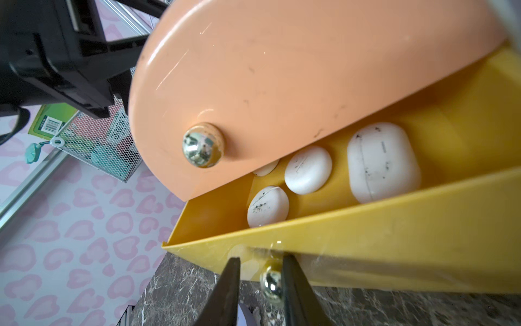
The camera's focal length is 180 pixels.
object width the metal knob at <203, 139>:
0.022 meters.
